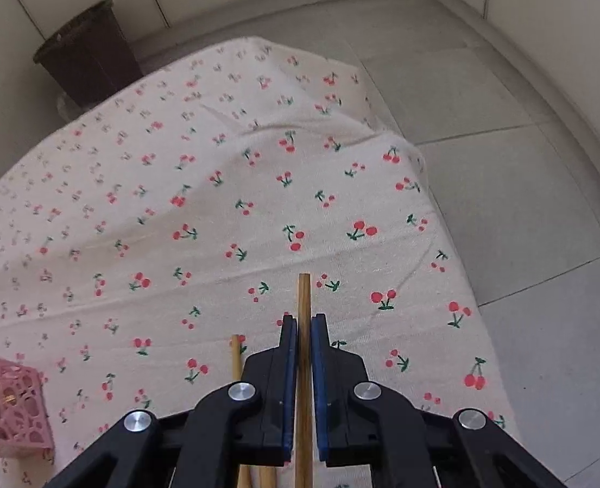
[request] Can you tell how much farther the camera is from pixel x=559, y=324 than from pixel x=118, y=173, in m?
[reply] 0.105
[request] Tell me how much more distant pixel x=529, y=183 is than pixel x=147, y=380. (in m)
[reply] 0.291
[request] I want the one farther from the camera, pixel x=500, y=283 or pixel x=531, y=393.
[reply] pixel x=500, y=283
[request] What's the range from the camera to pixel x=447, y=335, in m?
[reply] 0.161
